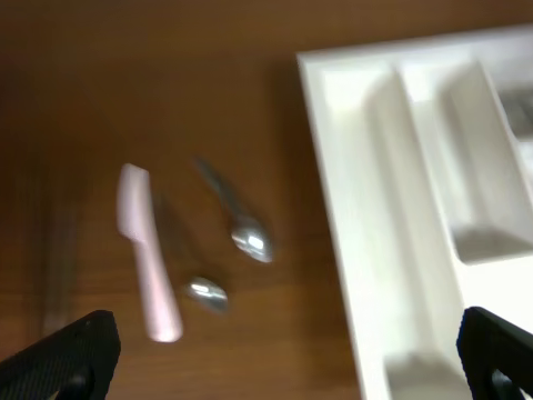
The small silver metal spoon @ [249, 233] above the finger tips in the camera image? Yes.
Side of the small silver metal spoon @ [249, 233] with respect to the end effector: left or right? For the small silver metal spoon @ [249, 233], it's left.
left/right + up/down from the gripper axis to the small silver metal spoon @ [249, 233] In the gripper's own frame, pointing the fingers straight at the small silver metal spoon @ [249, 233] calls for a shift of 4.0 centimetres to the left and 11.1 centimetres down.
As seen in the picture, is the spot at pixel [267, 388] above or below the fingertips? In the picture, the spot at pixel [267, 388] is below the fingertips.
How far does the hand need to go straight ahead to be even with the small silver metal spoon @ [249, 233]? Around 23.0 centimetres to go.
